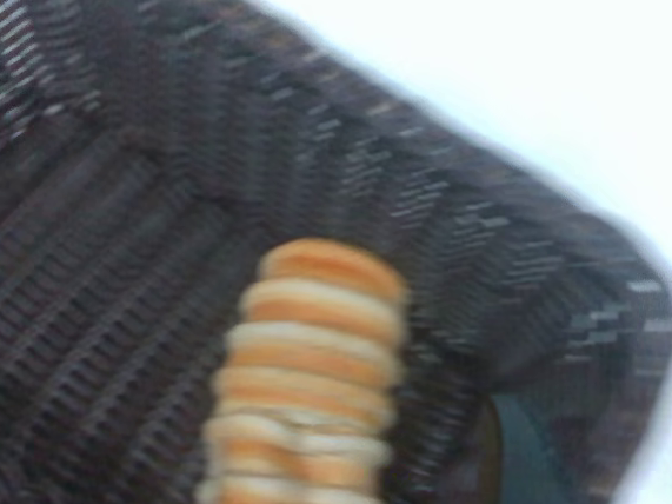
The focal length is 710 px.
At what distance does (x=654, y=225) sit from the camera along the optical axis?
0.331 m

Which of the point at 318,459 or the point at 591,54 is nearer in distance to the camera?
the point at 318,459

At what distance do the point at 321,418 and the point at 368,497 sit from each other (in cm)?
2.9

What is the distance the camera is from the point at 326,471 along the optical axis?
0.735 ft

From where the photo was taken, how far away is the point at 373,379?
0.242 meters

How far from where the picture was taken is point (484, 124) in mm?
358

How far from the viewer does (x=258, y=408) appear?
0.754 feet

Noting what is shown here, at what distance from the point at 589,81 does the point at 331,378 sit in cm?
22.4

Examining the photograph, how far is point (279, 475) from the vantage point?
0.221 meters

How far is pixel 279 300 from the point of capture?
24.6cm

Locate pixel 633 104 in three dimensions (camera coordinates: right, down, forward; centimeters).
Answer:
(14.7, -7.3, 36.1)

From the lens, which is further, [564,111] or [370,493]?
[564,111]

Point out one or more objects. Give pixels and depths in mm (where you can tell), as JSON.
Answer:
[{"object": "basket wall", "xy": [453, 217]}, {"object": "bread", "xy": [306, 393], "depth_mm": 230}]

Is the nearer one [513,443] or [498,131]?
[513,443]

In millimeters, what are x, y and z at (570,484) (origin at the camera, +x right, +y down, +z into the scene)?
(31, 31, 97)

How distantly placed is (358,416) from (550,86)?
0.214 meters

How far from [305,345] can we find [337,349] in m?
0.011

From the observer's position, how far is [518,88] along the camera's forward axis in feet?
1.196
